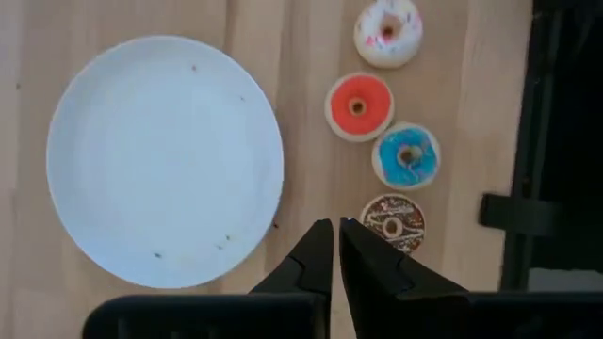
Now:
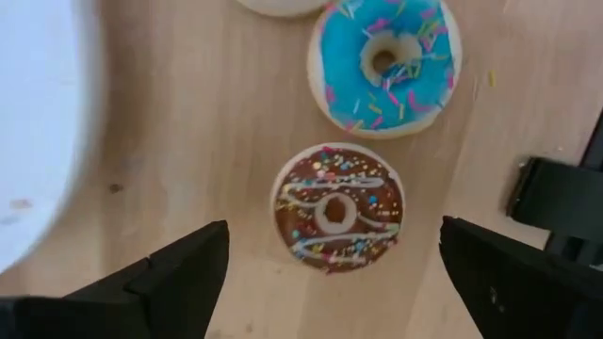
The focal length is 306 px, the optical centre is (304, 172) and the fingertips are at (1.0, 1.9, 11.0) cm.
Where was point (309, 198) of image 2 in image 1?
[380, 220]
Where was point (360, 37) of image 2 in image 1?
[395, 149]
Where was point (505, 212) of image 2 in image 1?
[478, 222]
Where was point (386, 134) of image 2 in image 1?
[412, 188]
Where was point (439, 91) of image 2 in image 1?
[432, 168]
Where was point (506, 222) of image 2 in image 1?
[480, 227]
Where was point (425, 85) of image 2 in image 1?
[425, 166]
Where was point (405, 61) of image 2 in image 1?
[416, 156]
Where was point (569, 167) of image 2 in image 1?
[505, 197]
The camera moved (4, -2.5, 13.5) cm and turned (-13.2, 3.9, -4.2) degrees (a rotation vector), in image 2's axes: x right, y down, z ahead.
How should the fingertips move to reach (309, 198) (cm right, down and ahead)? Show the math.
In image 1: (380, 220)
Lens distortion: small
Without the rotation = (380, 220) rotated by (13.2, -3.9, 4.2) degrees = (356, 153)
Disparity in x = 356 - 309 = 47 px
Pixels from centre = 356 - 304 = 52 px
Depth = (focal length · move right - pixels from centre · move ahead) / disparity = (306 · 4 - 52 · 13.5) / 47 = (1224 - 702) / 47 = 522 / 47 = 11.1 cm
Right of the camera = (x - centre x) · depth / focal length = (309 - 304) · 11.1 / 306 = 0.2 cm
Down from the camera = (y - centre y) · depth / focal length = (198 - 172) · 11.1 / 306 = 0.9 cm
From the fingertips = (right, down, depth) - fingertips = (0.2, 0.9, 11.1) - (1.0, 1.9, 11.0) = (-0.8, -1.0, 0.1) cm
If I closed now, would that point be between the fingertips? yes
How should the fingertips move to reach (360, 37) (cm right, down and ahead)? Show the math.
In image 1: (395, 149)
Lens distortion: small
Without the rotation = (395, 149) rotated by (13.2, -3.9, 4.2) degrees = (380, 83)
Disparity in y = 83 - 37 = 46 px
Pixels from centre = 83 - 172 = -89 px
Depth = (focal length · move down - pixels from centre · move ahead) / disparity = (306 · (-2.5) - (-89) · 13.5) / 46 = (-765 - (-1201.5)) / 46 = 436.5 / 46 = 9.5 cm
Right of the camera = (x - centre x) · depth / focal length = (360 - 304) · 9.5 / 306 = 1.7 cm
Down from the camera = (y - centre y) · depth / focal length = (37 - 172) · 9.5 / 306 = -4.2 cm
From the fingertips = (right, down, depth) - fingertips = (1.7, -4.2, 9.5) - (1.0, 1.9, 11.0) = (0.7, -6.1, -1.5) cm
If I closed now, would that point be between the fingertips? no
